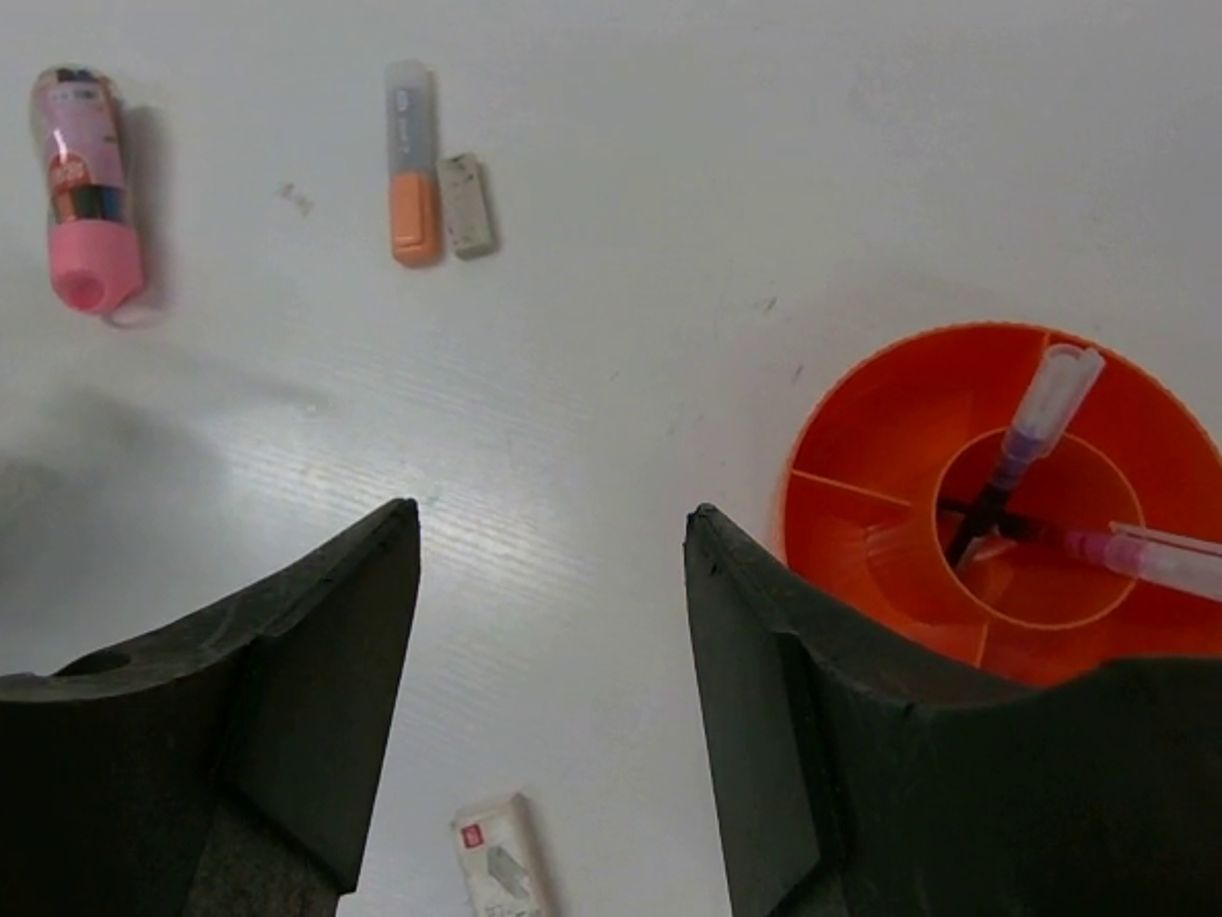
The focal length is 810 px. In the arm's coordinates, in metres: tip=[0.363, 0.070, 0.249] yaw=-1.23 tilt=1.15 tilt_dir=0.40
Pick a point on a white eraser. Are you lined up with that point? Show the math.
White eraser: at (495, 839)
Spot straight below the gripper: (636, 596)
Offset right in the picture ≈ -0.059 m
Offset up in the picture ≈ -0.101 m
Picture right, in the arm's axes = (cos(yaw), sin(yaw)) = (cos(-1.23), sin(-1.23)) = (0.334, -0.942)
Picture up, in the arm's axes = (-sin(yaw), cos(yaw)) = (0.942, 0.334)
Move = offset right · picture right + offset up · picture up = -0.059 · (0.334, -0.942) + (-0.101) · (0.942, 0.334) = (-0.115, 0.022) m
Goal = tip + move = (0.363, 0.070) + (-0.115, 0.022) = (0.248, 0.092) m
Length of the move = √((-0.115)² + 0.022²) = 0.117 m
Lined up (within 0.02 m)? 0.117 ≥ 0.02, so no
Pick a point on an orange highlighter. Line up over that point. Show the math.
Orange highlighter: at (409, 83)
Spot straight below the gripper: (636, 596)
Offset right in the picture ≈ -0.122 m
Offset up in the picture ≈ 0.278 m
Picture right, in the arm's axes = (cos(yaw), sin(yaw)) = (cos(-1.23), sin(-1.23)) = (0.334, -0.942)
Picture up, in the arm's axes = (-sin(yaw), cos(yaw)) = (0.942, 0.334)
Move = offset right · picture right + offset up · picture up = -0.122 · (0.334, -0.942) + 0.278 · (0.942, 0.334) = (0.221, 0.208) m
Goal = tip + move = (0.363, 0.070) + (0.221, 0.208) = (0.584, 0.278) m
Length of the move = √(0.221² + 0.208²) = 0.303 m
Lined up before the move (within 0.02 m)? 0.303 ≥ 0.02, so no
